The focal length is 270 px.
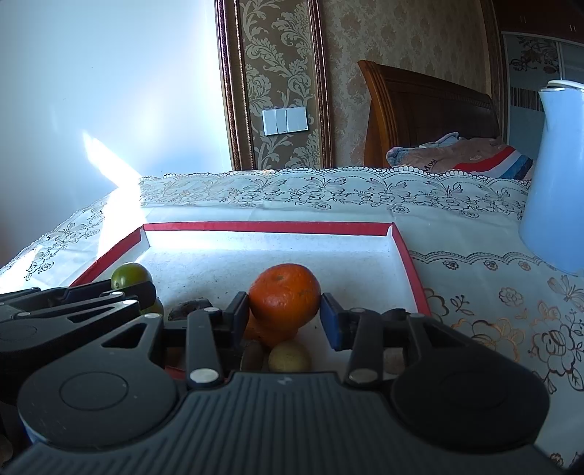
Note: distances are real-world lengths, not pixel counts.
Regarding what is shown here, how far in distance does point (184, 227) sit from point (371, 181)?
35.8 centimetres

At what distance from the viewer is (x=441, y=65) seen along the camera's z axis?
4.319ft

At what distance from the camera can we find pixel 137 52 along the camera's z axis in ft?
2.087

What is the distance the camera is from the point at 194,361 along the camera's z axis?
62 mm

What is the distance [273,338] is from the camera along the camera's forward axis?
0.534 ft

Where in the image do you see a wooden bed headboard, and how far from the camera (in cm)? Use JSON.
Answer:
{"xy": [427, 117], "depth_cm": 119.6}

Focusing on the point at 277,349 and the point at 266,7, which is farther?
the point at 266,7

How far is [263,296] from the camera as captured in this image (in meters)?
0.130

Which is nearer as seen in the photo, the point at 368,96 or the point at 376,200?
the point at 376,200

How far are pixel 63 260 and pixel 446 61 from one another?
214.1 centimetres

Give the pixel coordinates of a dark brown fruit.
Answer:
[190, 306]

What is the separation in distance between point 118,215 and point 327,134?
0.823m

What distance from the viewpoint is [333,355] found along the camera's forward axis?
175mm

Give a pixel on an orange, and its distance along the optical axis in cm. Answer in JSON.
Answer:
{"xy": [285, 294], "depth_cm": 12.8}

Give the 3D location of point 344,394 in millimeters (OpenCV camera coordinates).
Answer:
(13, 35, 50)

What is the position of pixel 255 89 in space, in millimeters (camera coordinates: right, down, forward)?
(-94, -469, 812)

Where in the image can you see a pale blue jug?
(557, 175)

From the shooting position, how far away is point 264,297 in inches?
5.09

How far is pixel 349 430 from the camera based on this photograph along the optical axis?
4.0 cm

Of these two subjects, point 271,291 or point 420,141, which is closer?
point 271,291

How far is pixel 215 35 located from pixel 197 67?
0.124m

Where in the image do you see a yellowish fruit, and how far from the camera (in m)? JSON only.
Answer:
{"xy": [289, 357], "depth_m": 0.152}

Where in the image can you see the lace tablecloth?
(475, 292)
